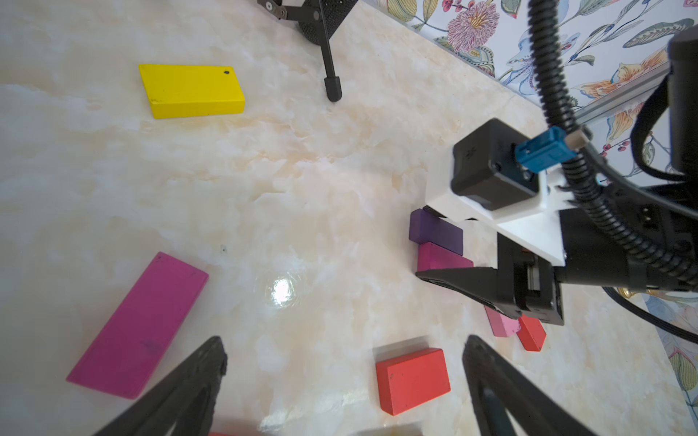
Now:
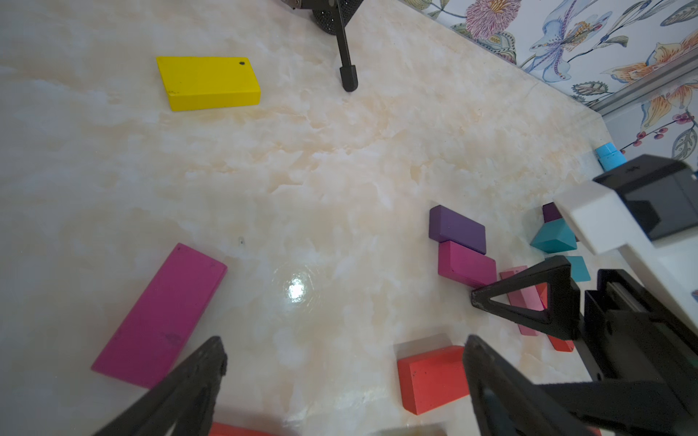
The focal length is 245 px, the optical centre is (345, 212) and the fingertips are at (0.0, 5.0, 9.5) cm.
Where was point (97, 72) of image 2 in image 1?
[76, 77]
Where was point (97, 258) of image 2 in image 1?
[74, 267]
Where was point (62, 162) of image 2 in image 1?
[39, 170]
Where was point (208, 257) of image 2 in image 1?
[189, 265]
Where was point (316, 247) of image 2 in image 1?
[298, 254]
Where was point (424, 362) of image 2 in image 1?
[402, 365]
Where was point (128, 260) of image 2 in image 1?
[107, 269]
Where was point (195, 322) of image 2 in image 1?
[175, 330]
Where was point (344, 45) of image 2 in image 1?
[328, 57]
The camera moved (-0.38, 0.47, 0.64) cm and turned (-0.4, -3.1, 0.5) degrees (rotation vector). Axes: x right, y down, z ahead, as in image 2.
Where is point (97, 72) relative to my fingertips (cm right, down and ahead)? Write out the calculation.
Same point in image 1: (76, 77)
Lens distortion: small
Corrected for the turn = (76, 77) rotated by (0.4, 3.1, -0.5) degrees = (102, 84)
Shift in y = 84 - 72 = 12 px
Pixels from centre = 84 - 212 = -128 px
Depth = (focal length * move down - pixels from centre * move ahead) / shift = (245 * 0.47 - (-128) * 0.64) / 12 = (115.15 - (-81.92)) / 12 = 197.07 / 12 = 16.4 cm
Right of the camera: about -16.7 cm
Down from the camera: about -8.8 cm
Offset = (right, down, depth) - fingertips = (-16.7, -8.8, 16.4) - (0.0, 5.0, 9.5) = (-16.7, -13.8, 6.9) cm
Is that point where the fingertips would close? no
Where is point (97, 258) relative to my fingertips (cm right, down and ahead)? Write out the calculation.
Same point in image 1: (74, 267)
Lens distortion: small
Corrected for the turn = (74, 267) rotated by (0.4, 3.1, -0.5) degrees = (103, 264)
Shift in x = 103 - 97 = 6 px, too small to triangulate
Estimated depth: about 12.8 cm
Right of the camera = (x - centre x) * depth / focal length = (97 - 345) * 12.8 / 245 = -13.0 cm
Down from the camera = (y - centre y) * depth / focal length = (258 - 212) * 12.8 / 245 = 2.4 cm
Offset = (right, down, depth) - fingertips = (-13.0, 2.4, 12.8) - (0.0, 5.0, 9.5) = (-13.0, -2.6, 3.3) cm
Is that point where the fingertips would close? no
